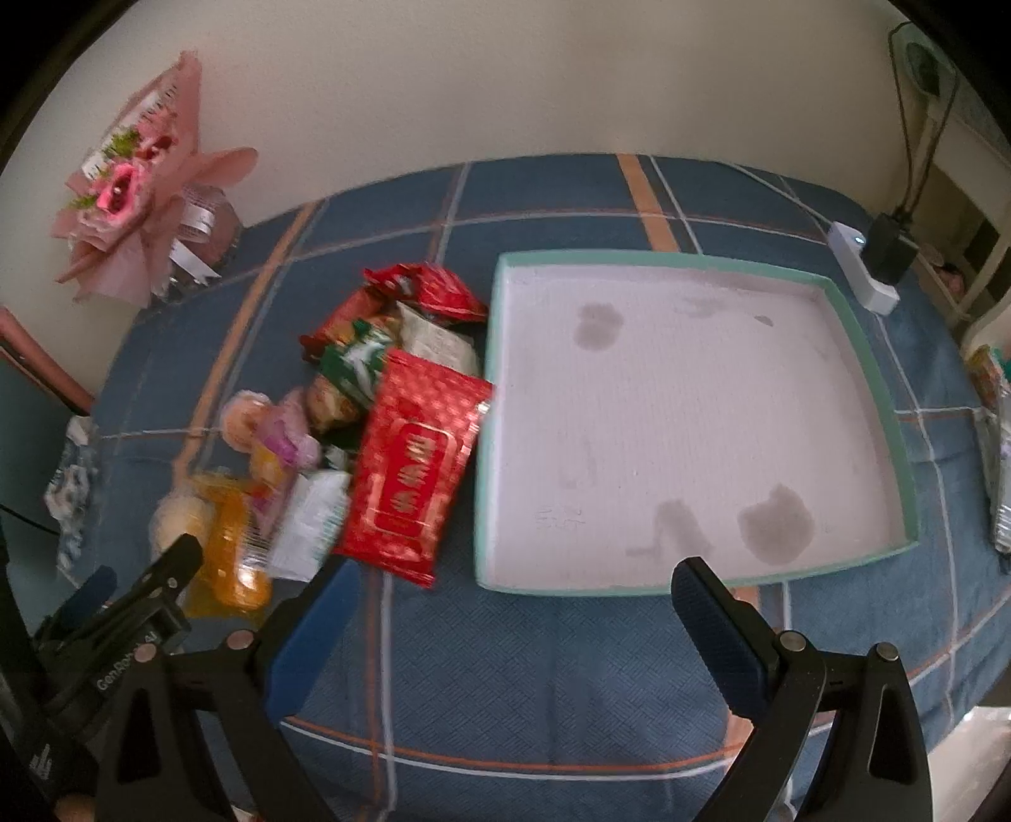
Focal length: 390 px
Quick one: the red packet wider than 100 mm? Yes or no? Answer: No.
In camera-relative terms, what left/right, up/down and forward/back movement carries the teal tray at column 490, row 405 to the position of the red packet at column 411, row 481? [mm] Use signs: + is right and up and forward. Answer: [-40, -41, -19]
